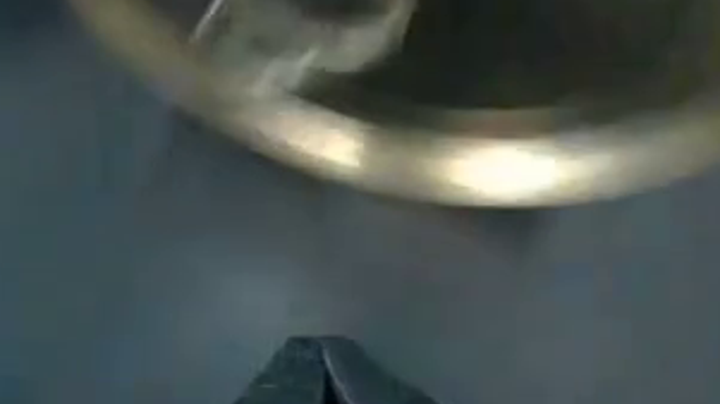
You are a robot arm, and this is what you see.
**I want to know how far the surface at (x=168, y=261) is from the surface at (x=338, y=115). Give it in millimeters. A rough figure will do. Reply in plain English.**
Somewhere around 33 mm.

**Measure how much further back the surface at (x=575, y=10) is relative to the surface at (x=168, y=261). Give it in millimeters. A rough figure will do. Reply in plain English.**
Depth difference is 23 mm.

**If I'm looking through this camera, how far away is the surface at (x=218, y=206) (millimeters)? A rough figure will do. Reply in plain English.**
Roughly 113 mm from the viewpoint.

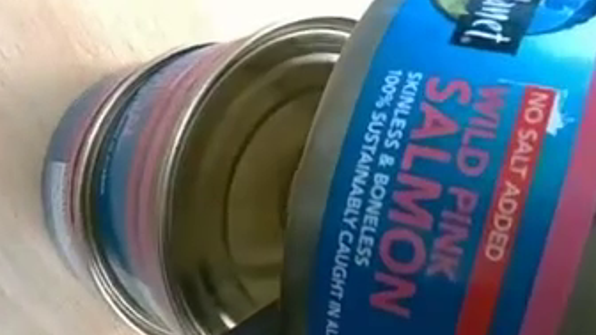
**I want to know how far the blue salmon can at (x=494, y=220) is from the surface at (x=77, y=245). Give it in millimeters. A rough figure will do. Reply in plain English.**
Somewhere around 116 mm.

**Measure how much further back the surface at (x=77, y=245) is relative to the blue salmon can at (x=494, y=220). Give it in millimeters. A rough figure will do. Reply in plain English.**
Depth difference is 84 mm.

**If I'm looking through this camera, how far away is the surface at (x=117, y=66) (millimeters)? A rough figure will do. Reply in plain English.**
Roughly 186 mm from the viewpoint.

